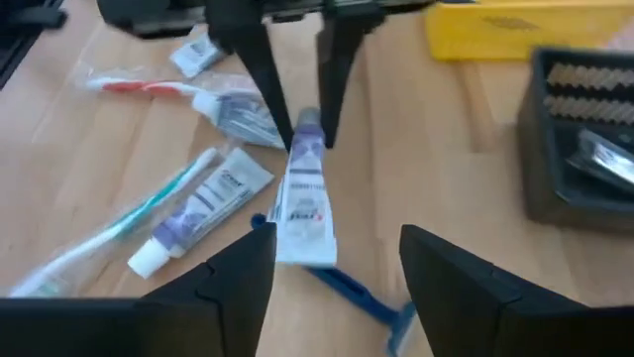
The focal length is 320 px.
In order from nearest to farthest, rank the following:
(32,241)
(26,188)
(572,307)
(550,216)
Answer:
(572,307), (550,216), (32,241), (26,188)

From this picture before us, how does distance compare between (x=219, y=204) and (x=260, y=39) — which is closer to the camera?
(x=260, y=39)

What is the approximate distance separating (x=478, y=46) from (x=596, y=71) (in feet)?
0.275

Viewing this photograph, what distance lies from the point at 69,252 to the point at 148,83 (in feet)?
0.484

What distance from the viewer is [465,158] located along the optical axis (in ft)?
0.757

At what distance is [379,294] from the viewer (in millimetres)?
189

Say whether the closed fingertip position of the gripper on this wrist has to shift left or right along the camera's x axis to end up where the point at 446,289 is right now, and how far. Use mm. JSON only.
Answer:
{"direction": "right", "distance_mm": 21}

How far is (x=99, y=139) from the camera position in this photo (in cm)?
25.8

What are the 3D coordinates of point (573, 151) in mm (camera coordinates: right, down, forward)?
(180, -21, 221)

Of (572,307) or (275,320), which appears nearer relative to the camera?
(572,307)

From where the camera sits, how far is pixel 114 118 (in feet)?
0.877

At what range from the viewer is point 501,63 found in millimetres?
274

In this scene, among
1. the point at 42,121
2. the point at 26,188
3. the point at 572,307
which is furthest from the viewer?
the point at 42,121

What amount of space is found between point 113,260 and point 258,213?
0.099m

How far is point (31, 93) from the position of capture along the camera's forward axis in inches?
11.33

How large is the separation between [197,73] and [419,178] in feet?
0.686

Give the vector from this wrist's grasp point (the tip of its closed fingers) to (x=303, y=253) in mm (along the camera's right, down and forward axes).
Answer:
(-16, 17, 47)

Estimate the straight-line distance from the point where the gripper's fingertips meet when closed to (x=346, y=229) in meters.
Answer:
0.102

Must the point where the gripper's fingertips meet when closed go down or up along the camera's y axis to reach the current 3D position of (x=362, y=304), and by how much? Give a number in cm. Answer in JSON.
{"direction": "down", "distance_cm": 5.1}

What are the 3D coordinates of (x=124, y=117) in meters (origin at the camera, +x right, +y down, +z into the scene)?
(-0.159, -0.053, 0.268)

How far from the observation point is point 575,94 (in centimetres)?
21.8

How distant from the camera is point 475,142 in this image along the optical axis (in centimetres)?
23.6

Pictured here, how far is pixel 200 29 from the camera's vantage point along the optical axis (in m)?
0.318

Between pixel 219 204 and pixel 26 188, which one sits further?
pixel 26 188

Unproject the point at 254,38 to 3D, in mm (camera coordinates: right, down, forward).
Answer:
(-31, -73, 163)

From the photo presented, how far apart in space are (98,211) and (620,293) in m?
0.333

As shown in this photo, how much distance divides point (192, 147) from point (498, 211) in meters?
0.223
